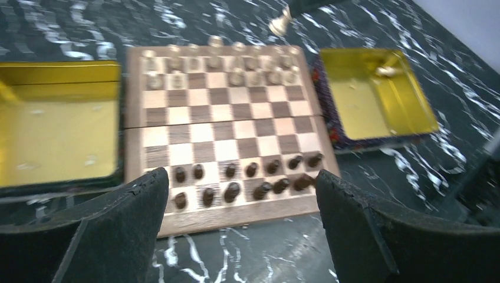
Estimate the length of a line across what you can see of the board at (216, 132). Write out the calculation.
Actual size ≈ 28.4 cm
Opposite edges: (127, 145), (321, 117)
Apparent size = √((321 − 127)² + (145 − 117)²) = 196 px
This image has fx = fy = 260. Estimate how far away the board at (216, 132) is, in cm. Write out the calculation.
Depth = focal length × actual size / apparent size = 260 × 28.4 / 196 = 37.7 cm
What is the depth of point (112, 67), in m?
0.358
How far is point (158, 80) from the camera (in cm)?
37.2
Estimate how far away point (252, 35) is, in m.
0.479
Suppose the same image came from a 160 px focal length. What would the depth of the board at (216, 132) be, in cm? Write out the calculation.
Depth = focal length × actual size / apparent size = 160 × 28.4 / 196 = 23.2 cm
